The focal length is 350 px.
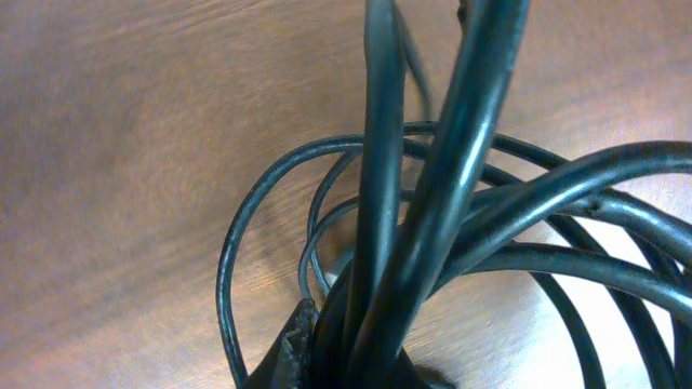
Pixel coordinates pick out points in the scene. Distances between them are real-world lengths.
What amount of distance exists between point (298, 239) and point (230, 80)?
0.126m

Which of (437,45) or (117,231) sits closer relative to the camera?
(117,231)

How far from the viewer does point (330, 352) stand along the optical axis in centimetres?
7.5

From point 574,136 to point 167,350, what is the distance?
0.339 meters

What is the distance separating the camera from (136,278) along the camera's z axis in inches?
9.59

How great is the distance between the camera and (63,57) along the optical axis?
0.250m

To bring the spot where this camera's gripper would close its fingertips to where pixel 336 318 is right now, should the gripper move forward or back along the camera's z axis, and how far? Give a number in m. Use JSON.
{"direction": "back", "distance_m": 0.017}

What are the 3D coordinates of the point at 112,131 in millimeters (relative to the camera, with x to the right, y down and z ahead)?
(-167, -46, 249)

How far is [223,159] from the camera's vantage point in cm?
25.3

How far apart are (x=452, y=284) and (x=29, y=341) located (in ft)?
0.970

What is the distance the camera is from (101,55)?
0.827 ft

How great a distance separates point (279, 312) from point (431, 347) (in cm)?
11.3

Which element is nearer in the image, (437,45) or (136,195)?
(136,195)

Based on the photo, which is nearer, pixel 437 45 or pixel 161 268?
pixel 161 268

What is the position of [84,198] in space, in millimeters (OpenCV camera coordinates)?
(-185, 2, 245)

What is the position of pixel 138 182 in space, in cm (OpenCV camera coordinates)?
(-14.8, -0.9, 24.8)

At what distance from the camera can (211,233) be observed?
249mm

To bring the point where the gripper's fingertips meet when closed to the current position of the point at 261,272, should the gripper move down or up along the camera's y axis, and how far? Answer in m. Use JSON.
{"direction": "down", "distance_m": 0.021}

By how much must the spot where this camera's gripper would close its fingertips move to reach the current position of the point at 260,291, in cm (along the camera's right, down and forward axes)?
(-6.0, 3.4, 15.3)

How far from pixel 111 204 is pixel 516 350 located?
310mm

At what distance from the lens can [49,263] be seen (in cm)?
24.1

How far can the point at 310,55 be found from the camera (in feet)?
0.858

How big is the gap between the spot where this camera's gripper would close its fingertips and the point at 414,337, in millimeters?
179

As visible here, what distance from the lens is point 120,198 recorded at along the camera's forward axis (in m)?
0.247

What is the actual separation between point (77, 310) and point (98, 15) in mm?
212
